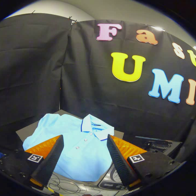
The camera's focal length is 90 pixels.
**Question:** Compared with the surface at column 158, row 77, is the dark grey counter at pixel column 27, row 132 farther from the camera?
**Answer:** no

**Question:** how far away is the black cloth wall at pixel column 20, row 76 from the camera in this shot
Report lengths in cm. Tell me briefly.
**Answer:** Estimated at 51.9 cm.

**Question:** Measure the black cloth wall at pixel column 20, row 76 to the light blue short-sleeved polo shirt at pixel column 77, row 147, straight line. Report lengths in cm. Tell me briefly.
**Answer:** Straight line: 76.6 cm.

**Question:** Distance of the surface at column 65, row 37 relative to the dark grey counter at pixel column 27, row 132 in cm? Tell me briefly.
**Answer:** Close to 104.4 cm.

**Question:** Depth reading at the surface at column 105, row 104 in cm? Tell me briefly.
**Answer:** Estimated at 92.2 cm.

**Question:** From the camera, how far is the surface at column 115, row 50 in cm? Tell me briefly.
**Answer:** Close to 77.3 cm.

**Question:** How far off is the light blue short-sleeved polo shirt at pixel column 77, row 147 from whoever took this picture in cm? Tell me briefly.
**Answer:** I'd say 23.1 cm.

**Question:** Which sits further from the lens, the surface at column 158, row 125 or the surface at column 86, row 153? Tell me briefly.
**Answer:** That's the surface at column 158, row 125.

